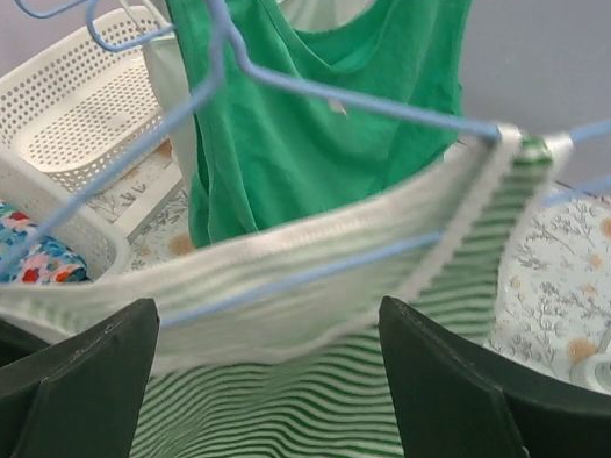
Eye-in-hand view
(1) How much do the fingers need to go left or right to get in line with the striped cloth near [267, 424]?
Solution: Left by 0.002 meters.
(2) How much farther forward along the approach axis is the striped cloth near [267, 424] than the fingertips?
A) 0.031 meters
B) 0.055 meters
Solution: A
